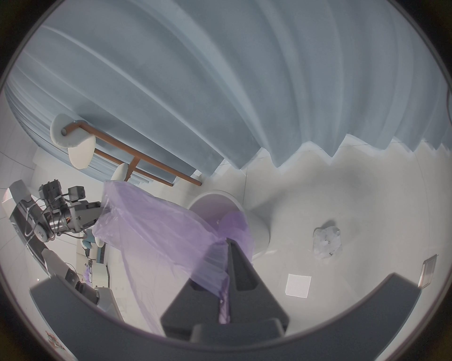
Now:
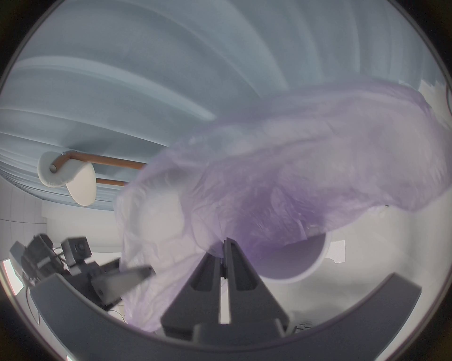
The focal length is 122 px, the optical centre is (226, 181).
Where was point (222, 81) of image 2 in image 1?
[213, 107]
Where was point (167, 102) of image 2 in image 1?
[168, 109]
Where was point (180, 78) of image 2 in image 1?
[178, 97]
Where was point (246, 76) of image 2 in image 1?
[236, 106]
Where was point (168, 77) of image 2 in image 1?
[168, 95]
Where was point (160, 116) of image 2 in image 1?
[159, 119]
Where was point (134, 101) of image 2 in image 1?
[142, 100]
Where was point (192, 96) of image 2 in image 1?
[184, 114]
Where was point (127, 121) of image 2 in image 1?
[132, 114]
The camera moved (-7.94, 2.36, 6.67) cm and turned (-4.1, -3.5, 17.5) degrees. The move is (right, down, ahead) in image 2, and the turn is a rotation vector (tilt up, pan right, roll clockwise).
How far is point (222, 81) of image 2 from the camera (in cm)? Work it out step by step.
Same point in image 1: (213, 107)
Lens distortion: too large to triangulate
Depth ≈ 25.8 cm
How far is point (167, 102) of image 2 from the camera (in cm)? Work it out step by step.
Same point in image 1: (168, 109)
Lens distortion: too large to triangulate
Depth ≈ 31.6 cm
